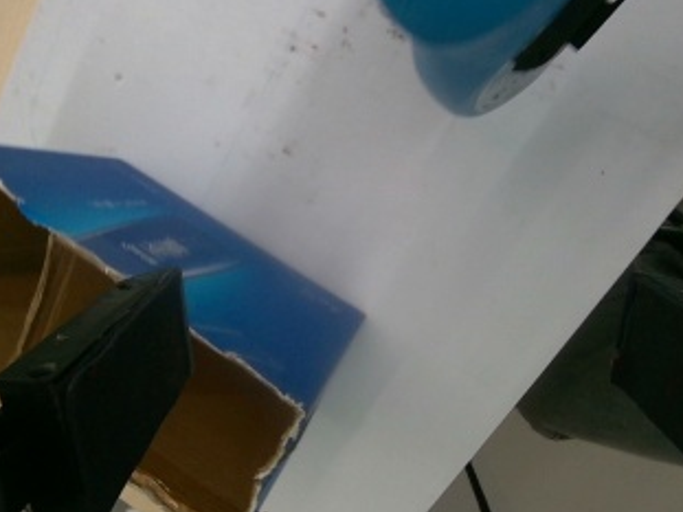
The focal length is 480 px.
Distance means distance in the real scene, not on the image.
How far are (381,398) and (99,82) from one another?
0.35 m

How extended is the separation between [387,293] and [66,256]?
221 millimetres

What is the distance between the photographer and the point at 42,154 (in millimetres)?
317

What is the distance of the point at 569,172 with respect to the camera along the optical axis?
33.6 cm

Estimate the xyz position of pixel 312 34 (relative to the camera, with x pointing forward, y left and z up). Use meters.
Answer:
(0.356, 0.021, 0.166)

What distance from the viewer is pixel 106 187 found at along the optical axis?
0.33m

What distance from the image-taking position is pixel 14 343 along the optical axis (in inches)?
11.60

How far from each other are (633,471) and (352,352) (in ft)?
3.36

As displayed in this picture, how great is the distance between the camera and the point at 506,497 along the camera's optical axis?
1.11m

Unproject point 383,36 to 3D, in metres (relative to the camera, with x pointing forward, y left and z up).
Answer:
(0.346, -0.031, 0.160)

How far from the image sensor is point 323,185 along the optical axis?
0.37 metres

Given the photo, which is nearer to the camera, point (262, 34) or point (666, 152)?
point (666, 152)

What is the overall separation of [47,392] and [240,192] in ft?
1.11

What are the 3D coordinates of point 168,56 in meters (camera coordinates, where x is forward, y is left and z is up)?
(0.382, 0.138, 0.160)

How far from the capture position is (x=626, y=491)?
1.07 m

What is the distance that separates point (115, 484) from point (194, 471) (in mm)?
229

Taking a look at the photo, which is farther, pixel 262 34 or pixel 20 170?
pixel 262 34

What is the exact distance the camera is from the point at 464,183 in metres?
0.35

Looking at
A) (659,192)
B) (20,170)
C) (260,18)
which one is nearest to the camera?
(20,170)

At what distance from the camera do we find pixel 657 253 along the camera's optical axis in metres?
0.63

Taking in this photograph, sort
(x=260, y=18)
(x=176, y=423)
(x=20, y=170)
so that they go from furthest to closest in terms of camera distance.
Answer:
(x=260, y=18), (x=176, y=423), (x=20, y=170)

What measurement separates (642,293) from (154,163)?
15.20 inches
